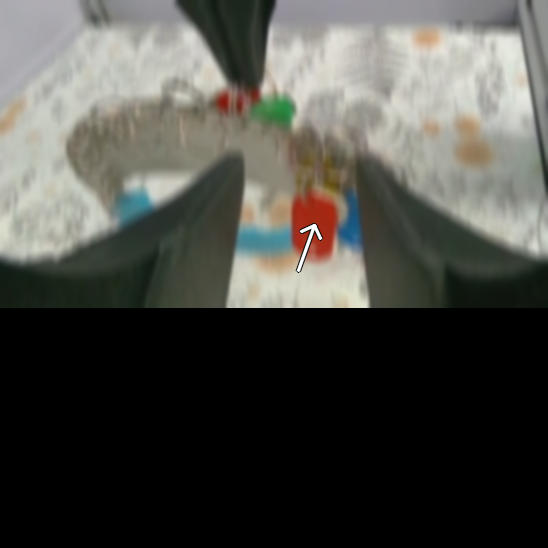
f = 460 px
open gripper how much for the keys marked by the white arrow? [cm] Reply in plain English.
From the image, the width of the keys marked by the white arrow is estimated at 2.2 centimeters.
